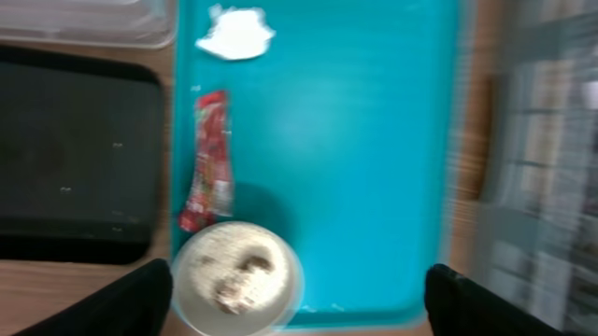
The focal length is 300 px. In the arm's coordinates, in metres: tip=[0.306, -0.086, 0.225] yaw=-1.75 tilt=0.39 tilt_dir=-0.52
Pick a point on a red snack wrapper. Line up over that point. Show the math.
Red snack wrapper: at (210, 195)
Spot straight below the gripper: (268, 181)
Gap right in the image ≈ -0.057 m
Gap up in the image ≈ -0.009 m
Image right, in the arm's axes = (cos(yaw), sin(yaw)) = (cos(-1.75), sin(-1.75)) = (-0.178, -0.984)
Image up, in the arm's axes = (-sin(yaw), cos(yaw)) = (0.984, -0.178)
Move = gap right × image right + gap up × image up = -0.057 × (-0.178, -0.984) + (-0.009) × (0.984, -0.178) = (0.001, 0.058) m
Goal = tip + move = (0.306, -0.086) + (0.001, 0.058) = (0.307, -0.028) m
Distance to move = √(0.001² + 0.058²) = 0.058 m
Lined up before moving (within 0.02 m)? 0.058 ≥ 0.02, so no
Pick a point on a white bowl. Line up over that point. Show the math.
White bowl: at (210, 321)
Spot straight below the gripper: (268, 181)
Gap right in the image ≈ -0.060 m
Gap up in the image ≈ -0.137 m
Image right, in the arm's axes = (cos(yaw), sin(yaw)) = (cos(-1.75), sin(-1.75)) = (-0.178, -0.984)
Image up, in the arm's axes = (-sin(yaw), cos(yaw)) = (0.984, -0.178)
Move = gap right × image right + gap up × image up = -0.060 × (-0.178, -0.984) + (-0.137) × (0.984, -0.178) = (-0.124, 0.083) m
Goal = tip + move = (0.306, -0.086) + (-0.124, 0.083) = (0.182, -0.003) m
Distance to move = √((-0.124)² + 0.083²) = 0.149 m
Lined up before moving (within 0.02 m)? 0.149 ≥ 0.02, so no
